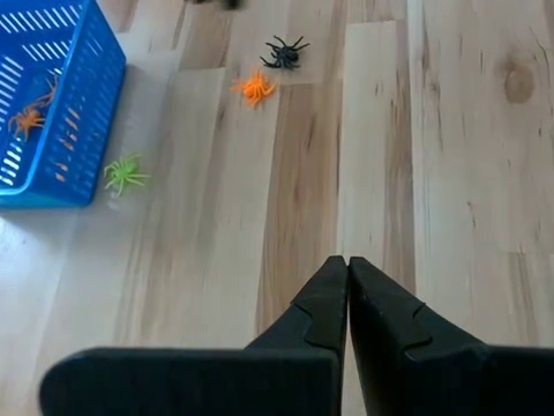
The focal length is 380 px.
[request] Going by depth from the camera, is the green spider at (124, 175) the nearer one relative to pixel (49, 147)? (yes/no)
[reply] No.
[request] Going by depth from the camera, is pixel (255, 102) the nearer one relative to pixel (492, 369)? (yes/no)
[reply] No.
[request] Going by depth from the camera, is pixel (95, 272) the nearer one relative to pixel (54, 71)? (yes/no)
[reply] Yes.
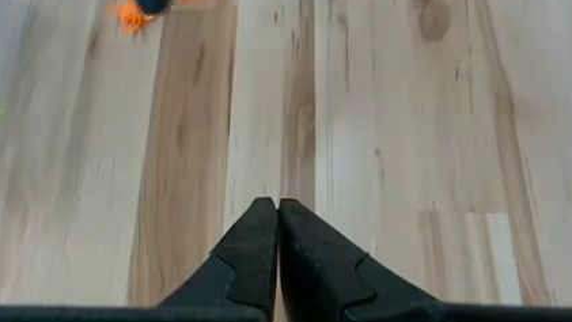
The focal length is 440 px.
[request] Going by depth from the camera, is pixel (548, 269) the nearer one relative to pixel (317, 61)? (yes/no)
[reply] Yes.
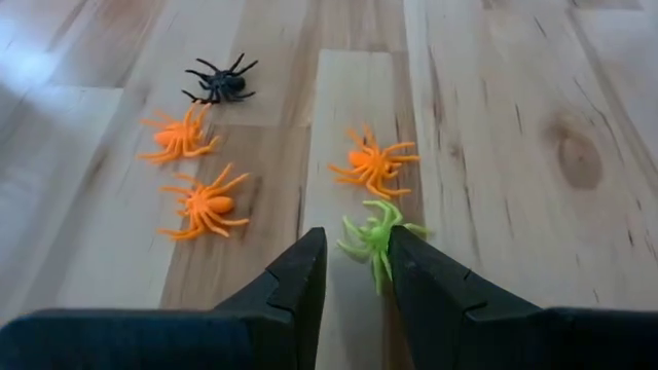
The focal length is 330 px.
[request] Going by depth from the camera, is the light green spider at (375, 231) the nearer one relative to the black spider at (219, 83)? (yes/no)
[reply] Yes.
